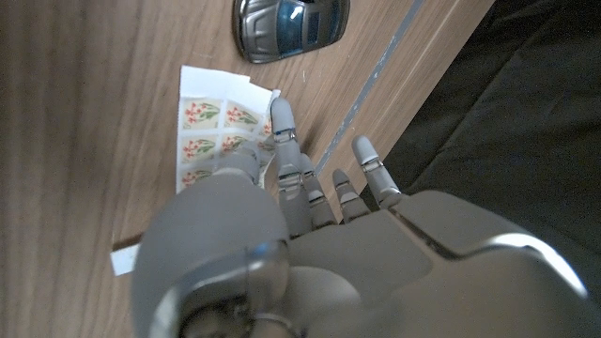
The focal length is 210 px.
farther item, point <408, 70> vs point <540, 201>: Point <540, 201>.
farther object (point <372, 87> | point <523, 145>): Point <523, 145>.
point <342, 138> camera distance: 8in.
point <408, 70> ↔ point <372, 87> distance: 2in.
